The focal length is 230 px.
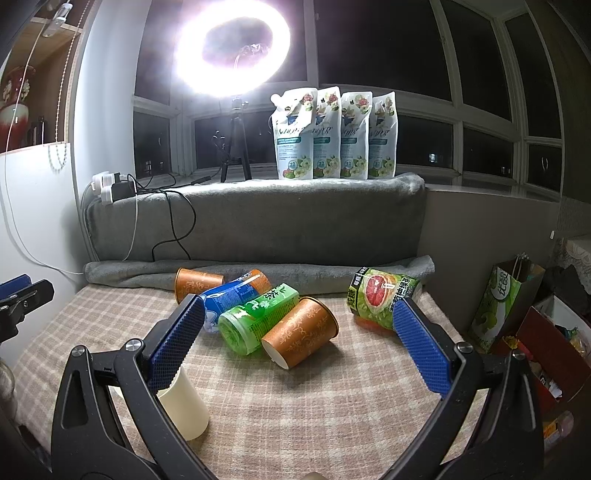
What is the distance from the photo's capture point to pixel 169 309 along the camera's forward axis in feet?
1.195

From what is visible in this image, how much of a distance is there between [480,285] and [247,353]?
599mm

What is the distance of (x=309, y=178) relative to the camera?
503mm

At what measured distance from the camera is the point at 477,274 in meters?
0.448

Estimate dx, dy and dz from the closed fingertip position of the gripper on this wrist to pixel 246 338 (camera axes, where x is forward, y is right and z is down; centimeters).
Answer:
(12.3, -6.3, 9.1)

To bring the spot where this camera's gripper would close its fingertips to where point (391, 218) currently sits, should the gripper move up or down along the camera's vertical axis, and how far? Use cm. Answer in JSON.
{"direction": "up", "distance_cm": 6.7}

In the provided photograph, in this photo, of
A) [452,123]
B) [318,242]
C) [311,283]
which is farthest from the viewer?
[452,123]

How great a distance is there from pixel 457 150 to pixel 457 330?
1063mm

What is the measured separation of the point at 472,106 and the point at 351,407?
162.3 cm

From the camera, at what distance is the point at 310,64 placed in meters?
0.925

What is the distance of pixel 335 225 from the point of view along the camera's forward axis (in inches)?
16.42

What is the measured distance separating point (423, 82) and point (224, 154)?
122.9 centimetres

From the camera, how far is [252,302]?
0.298 metres

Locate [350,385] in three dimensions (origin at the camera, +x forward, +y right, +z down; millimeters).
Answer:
(221, 63, 181)

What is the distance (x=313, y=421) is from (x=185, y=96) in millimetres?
1363

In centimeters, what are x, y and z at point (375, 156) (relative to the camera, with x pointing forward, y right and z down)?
(49.5, 18.7, -18.4)

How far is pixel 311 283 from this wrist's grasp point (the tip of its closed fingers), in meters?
0.274

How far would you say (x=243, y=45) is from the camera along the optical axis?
1.356 feet

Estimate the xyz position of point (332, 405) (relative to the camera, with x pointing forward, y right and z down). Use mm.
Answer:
(195, 39, 189)

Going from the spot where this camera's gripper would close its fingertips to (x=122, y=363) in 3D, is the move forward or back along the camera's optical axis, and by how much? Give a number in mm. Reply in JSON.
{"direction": "back", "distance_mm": 81}

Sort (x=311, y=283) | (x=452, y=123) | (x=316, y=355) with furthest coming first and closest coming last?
(x=452, y=123)
(x=311, y=283)
(x=316, y=355)

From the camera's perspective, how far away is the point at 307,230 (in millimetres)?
421

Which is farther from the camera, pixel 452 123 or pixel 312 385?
pixel 452 123

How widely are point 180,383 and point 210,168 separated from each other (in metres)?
1.191

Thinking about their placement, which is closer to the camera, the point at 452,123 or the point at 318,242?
the point at 318,242

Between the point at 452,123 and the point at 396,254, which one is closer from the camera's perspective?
the point at 396,254

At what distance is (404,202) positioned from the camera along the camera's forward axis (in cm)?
39.8
